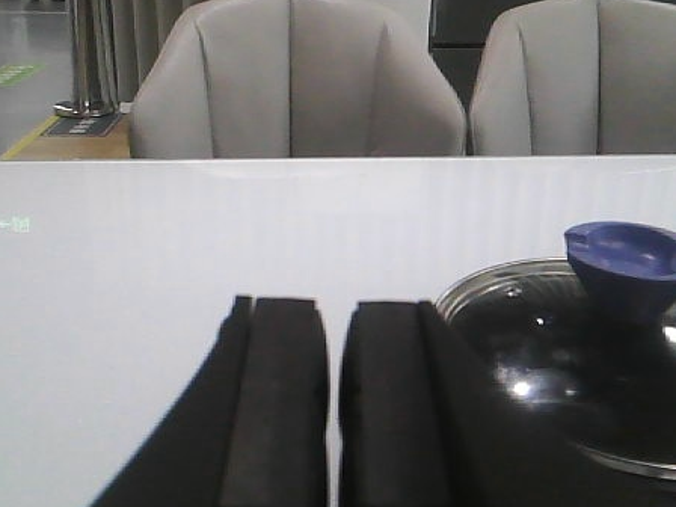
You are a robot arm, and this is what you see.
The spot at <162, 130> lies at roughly 1.020 m from the camera.
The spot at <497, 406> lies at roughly 0.089 m from the camera.
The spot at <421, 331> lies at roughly 0.110 m from the camera.
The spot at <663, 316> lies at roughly 0.322 m from the camera.
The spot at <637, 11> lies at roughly 1.172 m from the camera.
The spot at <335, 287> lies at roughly 0.581 m from the camera.
